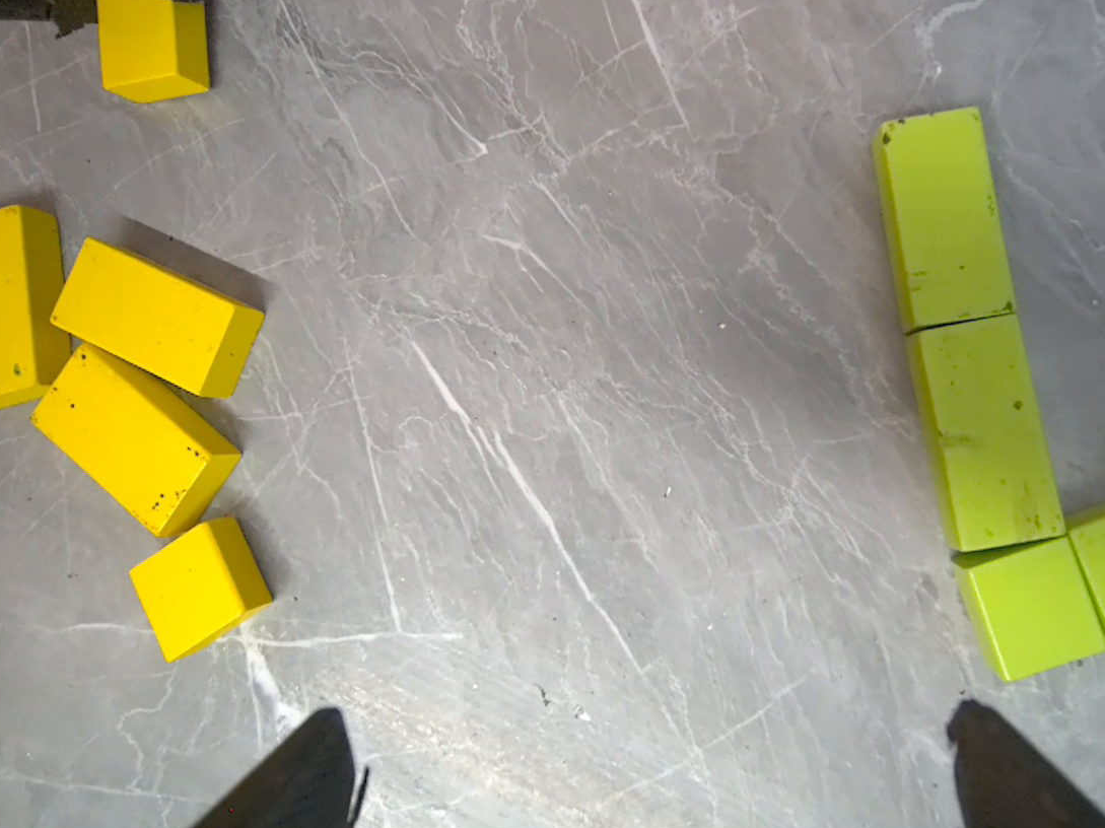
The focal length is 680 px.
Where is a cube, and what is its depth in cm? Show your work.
Pixel: (197, 585)
Edge pixels: (177, 539), (223, 634)
Apparent size = √((223 − 177)² + (634 − 539)²) = 106 px
Real size ≈ 3.2 cm
Depth = focal length × real size / apparent size = 680 × 3.2 / 106 = 20.5 cm
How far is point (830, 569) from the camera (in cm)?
21.4
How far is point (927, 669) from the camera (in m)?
0.208
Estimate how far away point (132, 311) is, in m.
0.226
